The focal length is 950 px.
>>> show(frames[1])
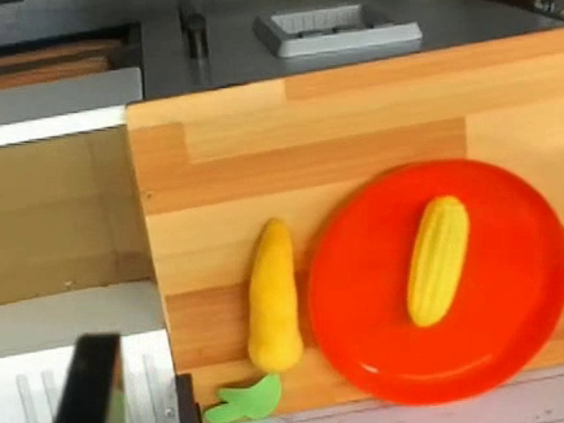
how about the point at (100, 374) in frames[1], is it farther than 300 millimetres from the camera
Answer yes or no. No.
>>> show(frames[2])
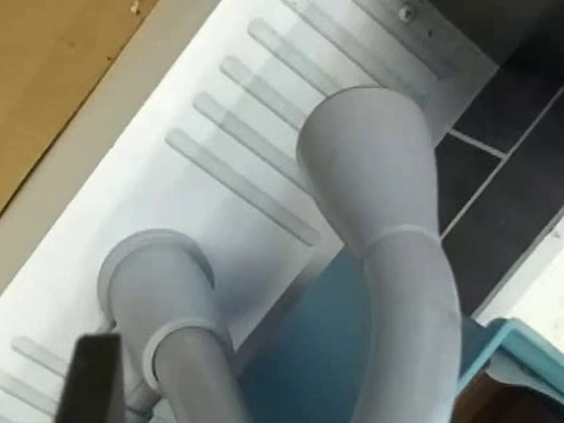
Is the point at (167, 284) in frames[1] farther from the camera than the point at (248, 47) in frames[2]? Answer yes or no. Yes.
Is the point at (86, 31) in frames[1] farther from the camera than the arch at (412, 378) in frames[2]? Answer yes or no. Yes.
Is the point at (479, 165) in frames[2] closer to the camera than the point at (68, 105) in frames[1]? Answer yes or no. Yes.
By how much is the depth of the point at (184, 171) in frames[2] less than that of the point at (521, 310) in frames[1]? 279 millimetres.
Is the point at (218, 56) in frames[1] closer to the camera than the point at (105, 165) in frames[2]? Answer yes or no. No.
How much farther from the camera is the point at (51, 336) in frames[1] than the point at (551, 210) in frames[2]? 336 millimetres.
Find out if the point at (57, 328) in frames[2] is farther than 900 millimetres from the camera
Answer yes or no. No.
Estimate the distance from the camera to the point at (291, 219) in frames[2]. 418 millimetres.
